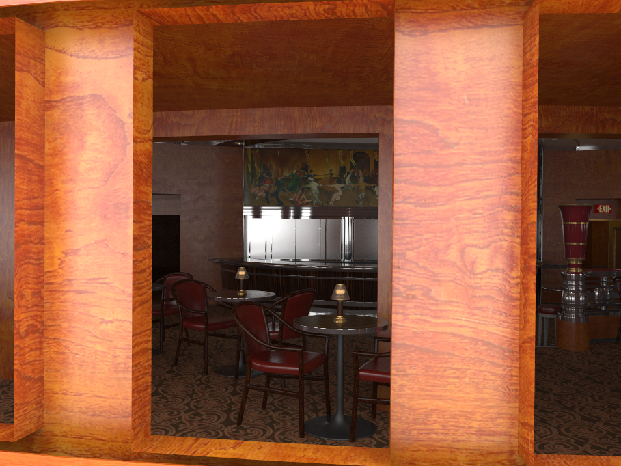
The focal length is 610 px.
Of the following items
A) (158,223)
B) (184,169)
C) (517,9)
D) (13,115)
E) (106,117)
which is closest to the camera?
(517,9)

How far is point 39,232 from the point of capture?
2164 mm

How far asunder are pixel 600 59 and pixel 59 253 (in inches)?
112

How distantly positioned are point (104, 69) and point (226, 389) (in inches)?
135

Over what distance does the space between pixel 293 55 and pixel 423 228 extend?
1.55 m

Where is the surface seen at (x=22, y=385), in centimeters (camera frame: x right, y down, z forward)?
(-100, 53, 209)

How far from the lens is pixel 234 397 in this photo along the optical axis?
4783 millimetres

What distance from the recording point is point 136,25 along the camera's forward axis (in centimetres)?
198

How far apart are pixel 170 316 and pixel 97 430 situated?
32.2 feet

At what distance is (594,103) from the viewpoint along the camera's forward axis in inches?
171

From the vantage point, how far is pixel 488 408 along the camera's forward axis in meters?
2.00

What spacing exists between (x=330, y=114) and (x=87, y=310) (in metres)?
2.78

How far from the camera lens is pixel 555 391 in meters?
5.07

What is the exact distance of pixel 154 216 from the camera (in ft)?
85.1

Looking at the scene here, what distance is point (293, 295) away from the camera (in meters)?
5.10

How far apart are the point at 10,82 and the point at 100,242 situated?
2239 millimetres

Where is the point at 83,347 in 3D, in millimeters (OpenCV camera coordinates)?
(-819, 412, 2172)

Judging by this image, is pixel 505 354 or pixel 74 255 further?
pixel 74 255

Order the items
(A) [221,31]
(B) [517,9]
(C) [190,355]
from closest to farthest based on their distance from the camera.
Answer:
(B) [517,9], (A) [221,31], (C) [190,355]

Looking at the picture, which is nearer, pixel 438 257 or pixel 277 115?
pixel 438 257

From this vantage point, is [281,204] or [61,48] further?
[281,204]

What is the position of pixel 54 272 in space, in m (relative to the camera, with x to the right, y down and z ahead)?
(-0.93, 0.15, 2.19)

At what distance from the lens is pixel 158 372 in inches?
219
